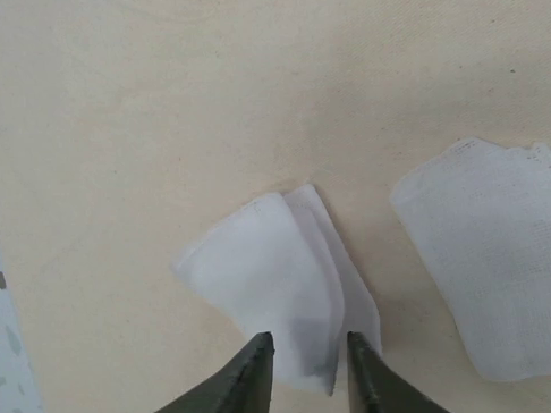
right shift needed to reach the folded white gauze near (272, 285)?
No.
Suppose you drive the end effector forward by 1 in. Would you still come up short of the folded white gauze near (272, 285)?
No.
